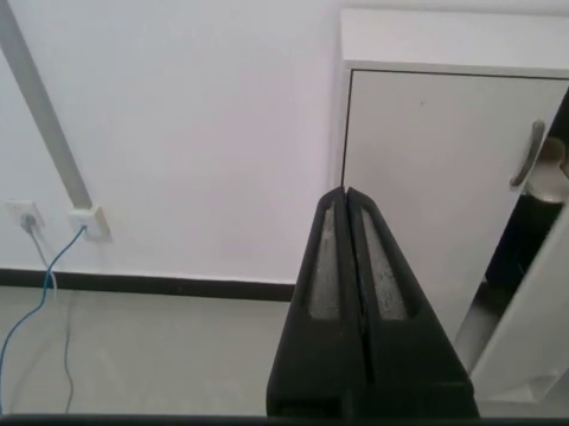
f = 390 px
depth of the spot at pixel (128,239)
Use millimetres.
955 mm
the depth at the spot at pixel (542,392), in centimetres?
77.8 cm
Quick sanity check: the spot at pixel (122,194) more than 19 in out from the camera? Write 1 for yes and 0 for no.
1
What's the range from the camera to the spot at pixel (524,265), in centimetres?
67.1 cm
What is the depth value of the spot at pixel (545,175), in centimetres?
54.5 cm
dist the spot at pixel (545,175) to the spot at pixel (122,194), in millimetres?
800 mm
